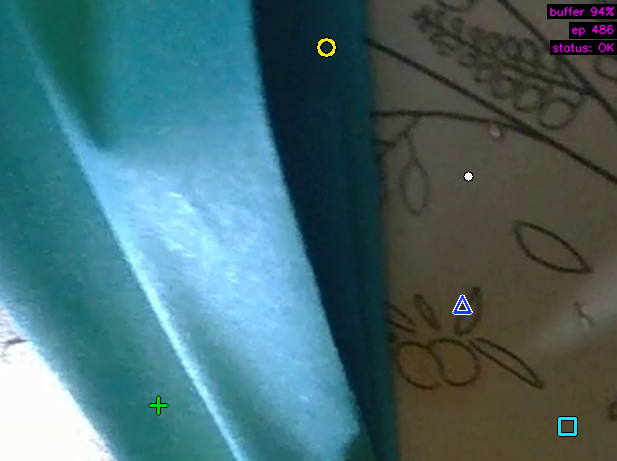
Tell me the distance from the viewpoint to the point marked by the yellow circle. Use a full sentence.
The point marked by the yellow circle has a depth from the camera of 6.8cm.
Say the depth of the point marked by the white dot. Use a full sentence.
The camera depth at the point marked by the white dot is 6.7cm.
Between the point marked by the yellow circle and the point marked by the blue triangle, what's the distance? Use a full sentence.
As the crow flies, the point marked by the yellow circle to the point marked by the blue triangle is 2.6cm.
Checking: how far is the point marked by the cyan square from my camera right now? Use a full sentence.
The point marked by the cyan square sits 7.0cm from the camera.
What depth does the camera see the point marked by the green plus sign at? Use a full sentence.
The camera's distance to the point marked by the green plus sign comes out to 10.5cm.
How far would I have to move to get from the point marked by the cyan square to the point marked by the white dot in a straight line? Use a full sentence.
From the point marked by the cyan square to the point marked by the white dot it is 2.4cm.
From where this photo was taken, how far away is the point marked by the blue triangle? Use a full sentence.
The point marked by the blue triangle lies at roughly 7.2cm from the camera.
